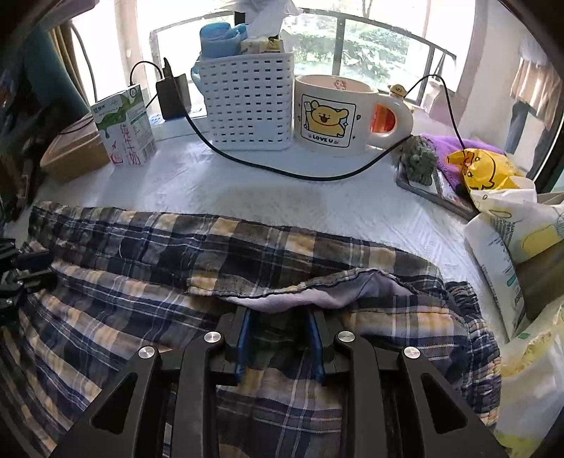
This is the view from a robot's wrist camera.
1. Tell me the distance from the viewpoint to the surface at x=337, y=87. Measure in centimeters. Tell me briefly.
Relative to the camera, the surface at x=337, y=87 sits at a depth of 23.1 cm.
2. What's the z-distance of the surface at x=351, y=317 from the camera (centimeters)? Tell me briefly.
The distance between the lens and the surface at x=351, y=317 is 9.7 cm.
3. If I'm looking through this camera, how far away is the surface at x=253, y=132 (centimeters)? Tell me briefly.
Seen from the camera, the surface at x=253, y=132 lies at a depth of 21.6 cm.
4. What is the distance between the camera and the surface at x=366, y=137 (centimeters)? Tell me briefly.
The surface at x=366, y=137 lies at roughly 21.6 cm from the camera.
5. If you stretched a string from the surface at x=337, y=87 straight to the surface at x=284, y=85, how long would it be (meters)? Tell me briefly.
The real-world distance between the surface at x=337, y=87 and the surface at x=284, y=85 is approximately 0.108 m.
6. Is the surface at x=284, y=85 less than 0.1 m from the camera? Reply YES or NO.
NO
